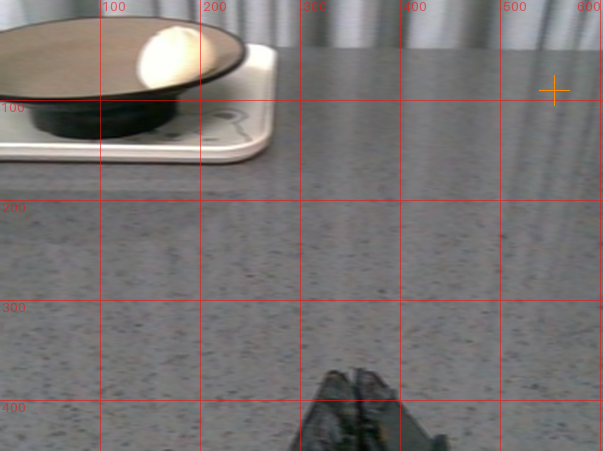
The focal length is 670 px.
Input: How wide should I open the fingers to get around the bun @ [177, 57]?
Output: approx. 5.5 centimetres
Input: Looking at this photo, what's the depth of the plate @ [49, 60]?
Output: approx. 56.1 centimetres
